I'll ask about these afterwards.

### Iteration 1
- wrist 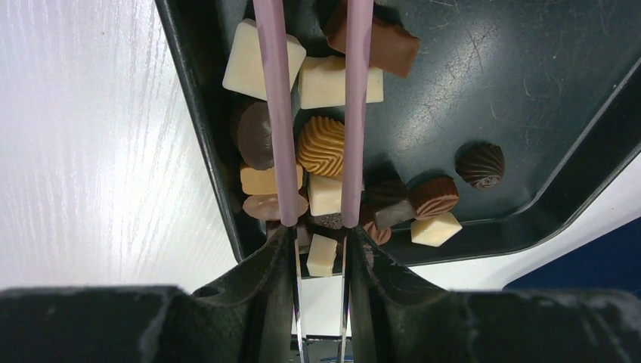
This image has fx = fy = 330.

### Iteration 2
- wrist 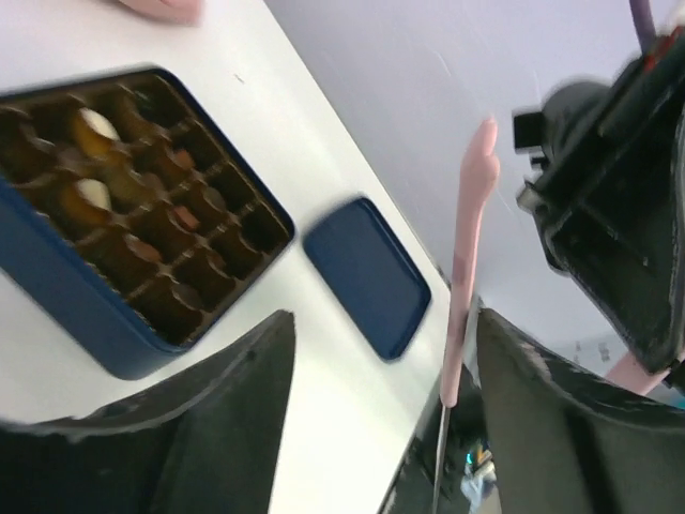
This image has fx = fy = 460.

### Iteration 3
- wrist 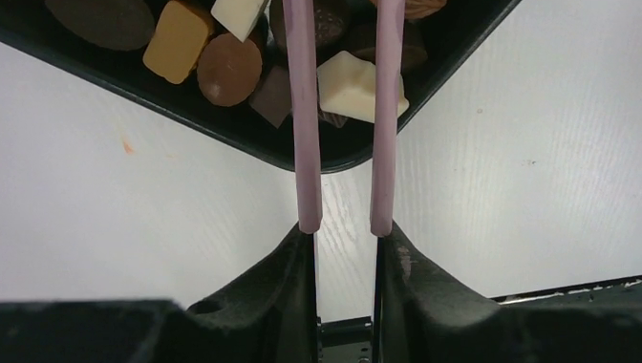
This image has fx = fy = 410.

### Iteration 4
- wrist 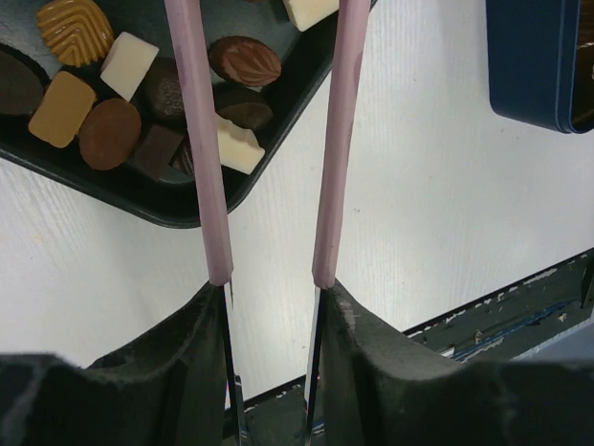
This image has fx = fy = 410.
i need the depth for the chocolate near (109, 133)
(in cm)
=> I'd estimate 18.9 centimeters.
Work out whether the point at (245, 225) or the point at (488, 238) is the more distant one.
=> The point at (488, 238) is the more distant one.
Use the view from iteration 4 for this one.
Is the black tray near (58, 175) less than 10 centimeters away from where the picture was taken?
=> no
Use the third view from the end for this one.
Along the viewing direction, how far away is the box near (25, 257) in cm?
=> Maybe 28.5 centimeters.
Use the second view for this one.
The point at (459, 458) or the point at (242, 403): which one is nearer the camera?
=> Looks like the point at (242, 403).
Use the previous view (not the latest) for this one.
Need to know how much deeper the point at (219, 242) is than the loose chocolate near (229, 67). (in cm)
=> By about 10.3 centimeters.
